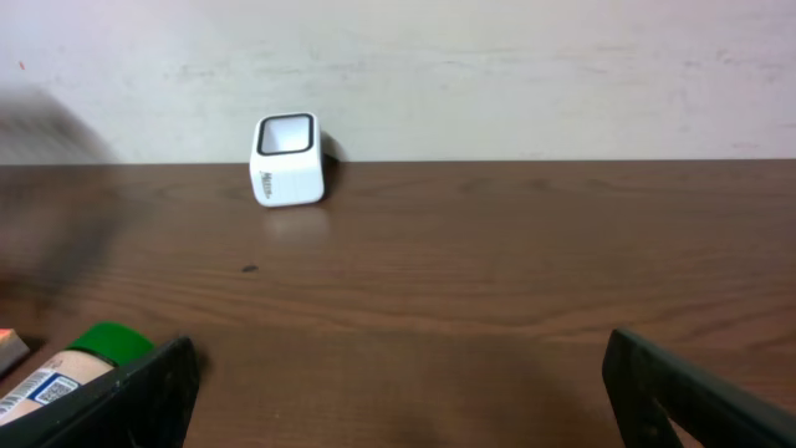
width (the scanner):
0.09 m
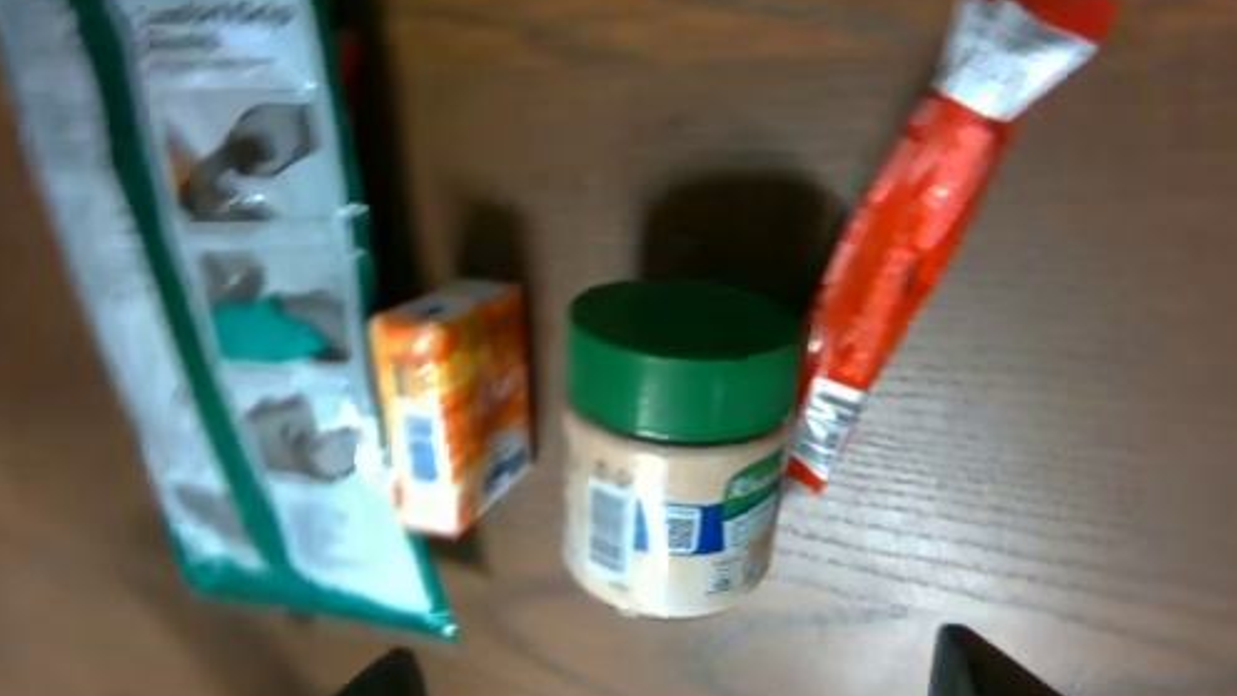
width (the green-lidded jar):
0.06 m
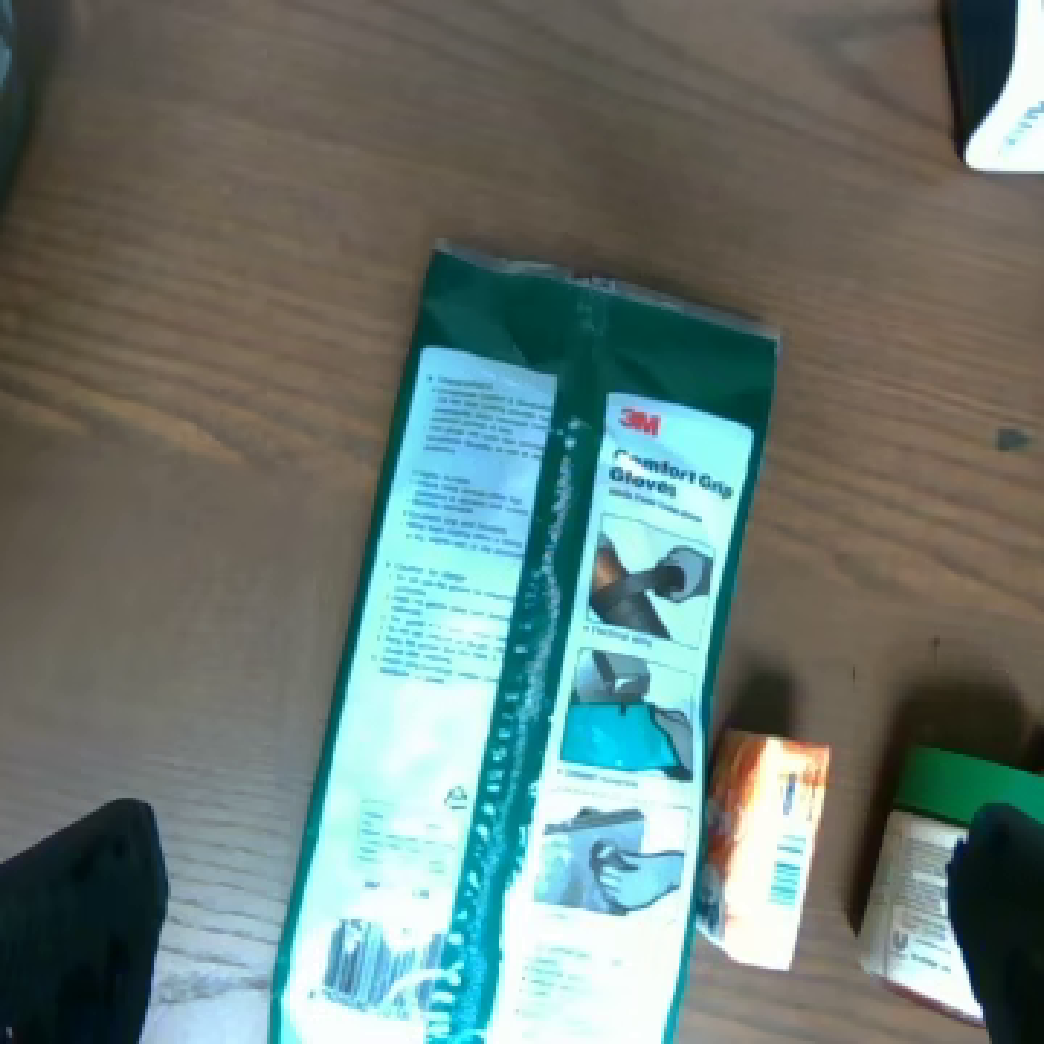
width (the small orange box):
0.03 m
